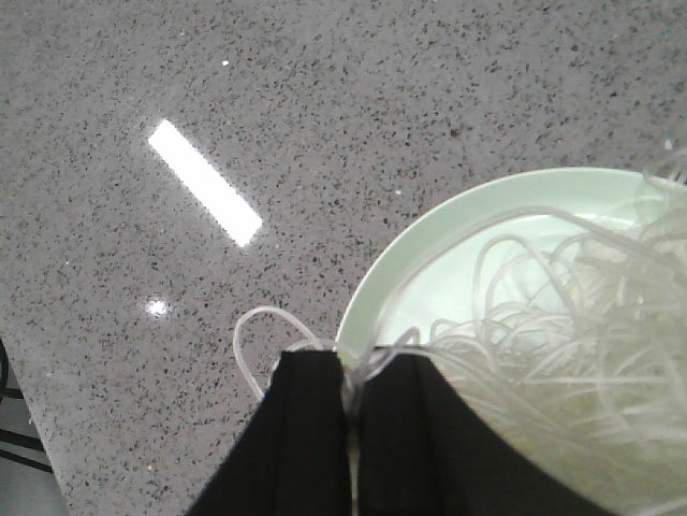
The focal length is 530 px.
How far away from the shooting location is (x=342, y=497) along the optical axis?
0.236ft

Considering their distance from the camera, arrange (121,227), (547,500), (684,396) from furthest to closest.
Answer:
(121,227) → (684,396) → (547,500)

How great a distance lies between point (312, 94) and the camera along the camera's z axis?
31.1 centimetres

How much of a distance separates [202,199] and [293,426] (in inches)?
10.27

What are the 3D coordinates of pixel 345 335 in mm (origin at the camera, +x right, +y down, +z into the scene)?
(2, 40, 235)

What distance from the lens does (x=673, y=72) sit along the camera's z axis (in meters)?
0.225

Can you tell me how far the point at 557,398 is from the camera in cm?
20.4

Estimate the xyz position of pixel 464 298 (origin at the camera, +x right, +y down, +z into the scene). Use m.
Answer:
(0.054, 0.023, 0.232)

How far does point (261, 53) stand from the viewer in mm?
340

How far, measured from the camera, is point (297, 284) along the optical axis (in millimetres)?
276

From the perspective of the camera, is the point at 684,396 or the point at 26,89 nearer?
the point at 684,396

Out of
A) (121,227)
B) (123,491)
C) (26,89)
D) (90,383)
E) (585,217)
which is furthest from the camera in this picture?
(26,89)

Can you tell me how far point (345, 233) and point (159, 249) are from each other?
0.416ft

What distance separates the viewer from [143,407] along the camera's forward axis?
0.971 feet

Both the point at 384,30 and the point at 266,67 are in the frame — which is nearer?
the point at 384,30

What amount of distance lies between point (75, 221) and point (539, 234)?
0.306 meters

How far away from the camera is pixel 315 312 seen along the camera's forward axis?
0.874 feet

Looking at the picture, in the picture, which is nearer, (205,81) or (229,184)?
(229,184)

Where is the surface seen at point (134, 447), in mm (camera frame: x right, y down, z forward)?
(-112, 110, 290)

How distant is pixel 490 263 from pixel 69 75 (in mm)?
375

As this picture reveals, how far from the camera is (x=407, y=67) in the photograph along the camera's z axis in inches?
11.29

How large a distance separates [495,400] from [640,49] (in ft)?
0.540

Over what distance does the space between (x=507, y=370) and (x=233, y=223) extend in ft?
0.564
